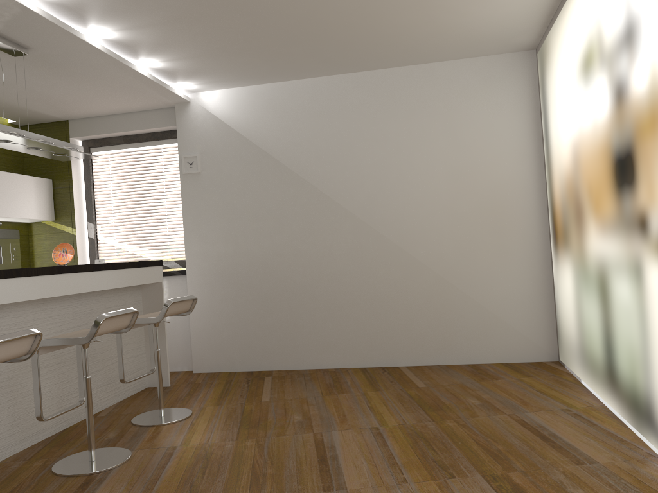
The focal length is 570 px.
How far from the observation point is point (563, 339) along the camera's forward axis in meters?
4.66

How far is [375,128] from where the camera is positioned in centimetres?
528

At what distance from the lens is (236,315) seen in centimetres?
553

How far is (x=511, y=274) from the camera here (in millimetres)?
5064

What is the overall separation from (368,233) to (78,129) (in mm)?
3245

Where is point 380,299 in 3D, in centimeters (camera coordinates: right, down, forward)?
(47, 49, 528)

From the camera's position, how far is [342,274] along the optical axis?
5344 millimetres

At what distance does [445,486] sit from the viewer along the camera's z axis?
2592mm

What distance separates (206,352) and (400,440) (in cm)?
284

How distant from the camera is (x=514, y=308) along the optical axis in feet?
16.6

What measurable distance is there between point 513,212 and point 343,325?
185 centimetres

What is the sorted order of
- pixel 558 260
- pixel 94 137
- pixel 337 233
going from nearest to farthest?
pixel 558 260, pixel 337 233, pixel 94 137

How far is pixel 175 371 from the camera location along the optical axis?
18.8ft

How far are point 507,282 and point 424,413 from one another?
182 cm

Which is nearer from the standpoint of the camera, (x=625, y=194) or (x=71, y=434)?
(x=625, y=194)

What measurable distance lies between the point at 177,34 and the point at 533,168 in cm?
316

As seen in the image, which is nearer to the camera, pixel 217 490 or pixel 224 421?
pixel 217 490

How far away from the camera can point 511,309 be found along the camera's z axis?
16.6ft

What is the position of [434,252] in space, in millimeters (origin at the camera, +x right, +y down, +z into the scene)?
(962, 56, 5188)

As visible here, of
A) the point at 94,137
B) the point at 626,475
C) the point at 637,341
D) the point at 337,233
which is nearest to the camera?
the point at 626,475

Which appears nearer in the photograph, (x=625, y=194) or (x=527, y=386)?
(x=625, y=194)

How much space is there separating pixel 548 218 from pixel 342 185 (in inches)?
73.2

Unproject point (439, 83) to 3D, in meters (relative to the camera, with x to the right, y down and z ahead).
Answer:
(1.00, -1.48, 5.17)
